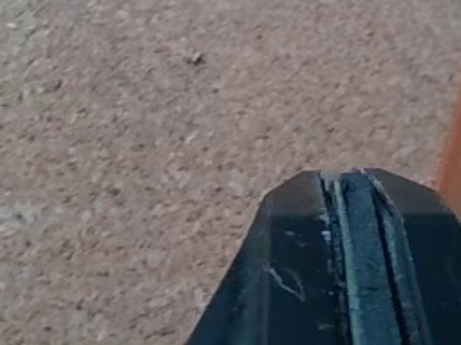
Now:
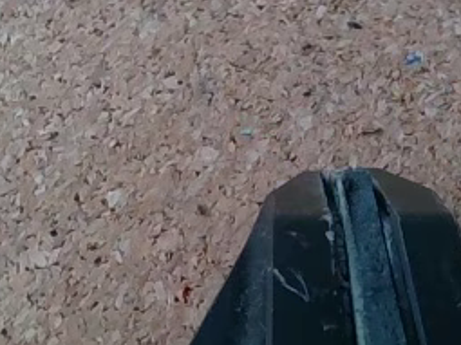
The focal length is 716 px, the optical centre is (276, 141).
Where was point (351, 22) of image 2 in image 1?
out of view
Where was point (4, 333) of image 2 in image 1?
out of view
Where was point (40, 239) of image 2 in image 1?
out of view
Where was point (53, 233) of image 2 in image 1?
out of view
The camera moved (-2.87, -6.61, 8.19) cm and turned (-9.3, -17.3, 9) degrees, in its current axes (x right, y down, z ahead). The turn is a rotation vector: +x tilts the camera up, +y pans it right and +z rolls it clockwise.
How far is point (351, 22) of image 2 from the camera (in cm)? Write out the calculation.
Match in image 1: out of view, so can't triangulate
Estimated depth ~ 12.1 cm
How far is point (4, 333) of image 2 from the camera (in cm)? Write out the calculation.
Match in image 1: out of view, so can't triangulate
Estimated depth ~ 10.0 cm
